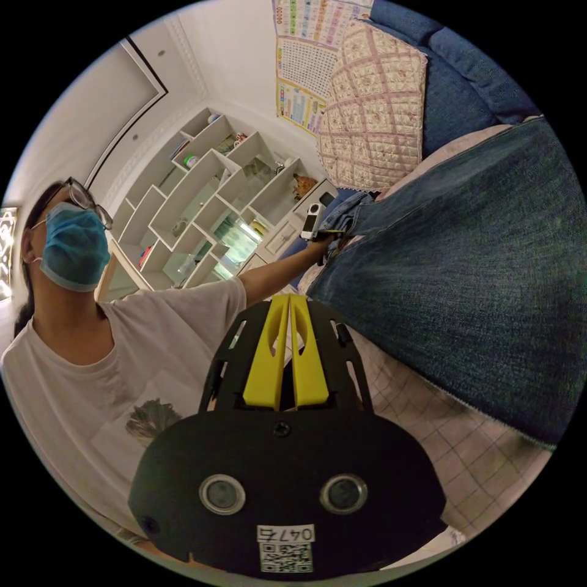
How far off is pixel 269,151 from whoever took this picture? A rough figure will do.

195 centimeters.

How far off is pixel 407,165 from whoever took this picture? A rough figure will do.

57 centimeters.

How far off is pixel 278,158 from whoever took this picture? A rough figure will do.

197 centimeters.

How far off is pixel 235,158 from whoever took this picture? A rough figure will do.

172 centimeters.

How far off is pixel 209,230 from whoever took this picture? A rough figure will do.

221 centimeters.

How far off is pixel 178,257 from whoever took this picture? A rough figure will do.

259 centimeters.

